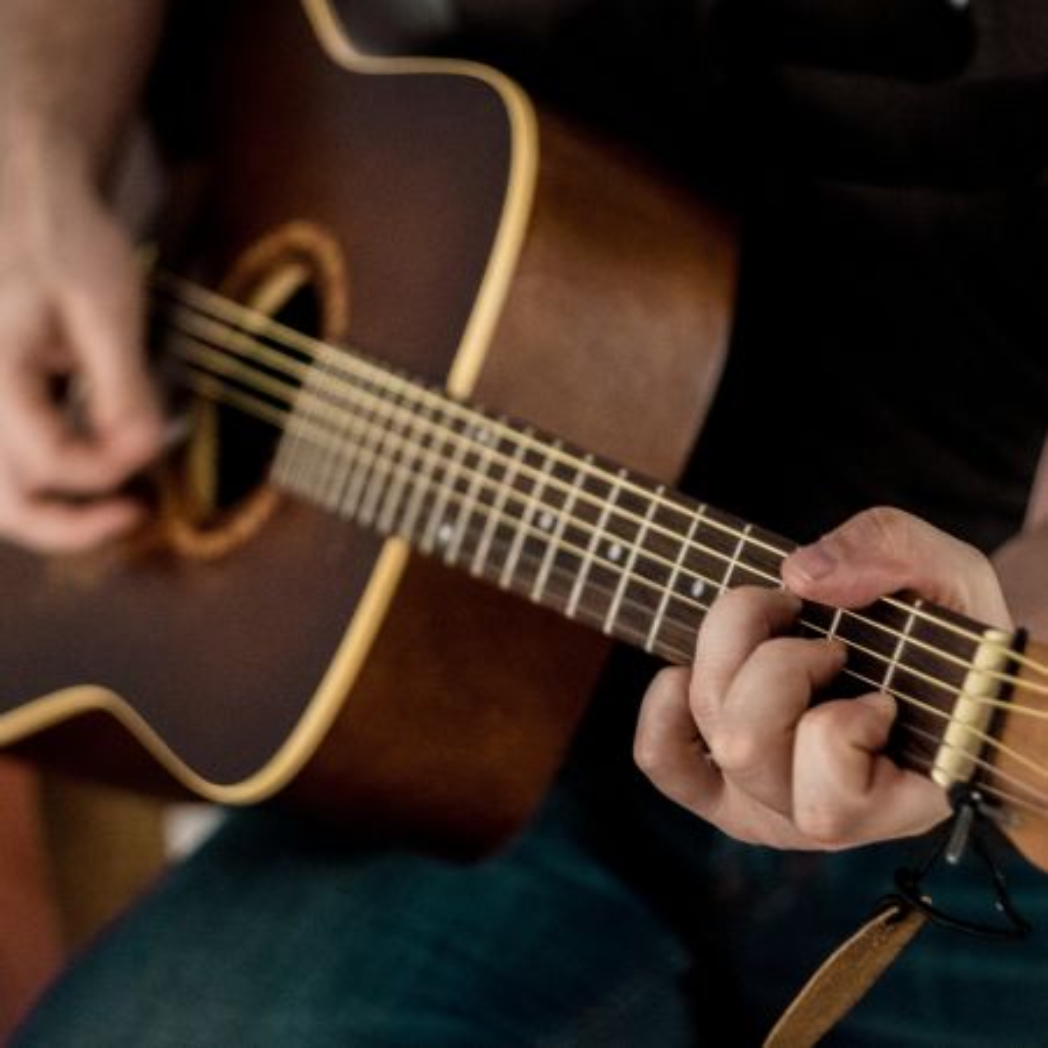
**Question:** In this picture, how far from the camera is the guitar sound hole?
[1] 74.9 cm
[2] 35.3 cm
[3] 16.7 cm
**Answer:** [1]

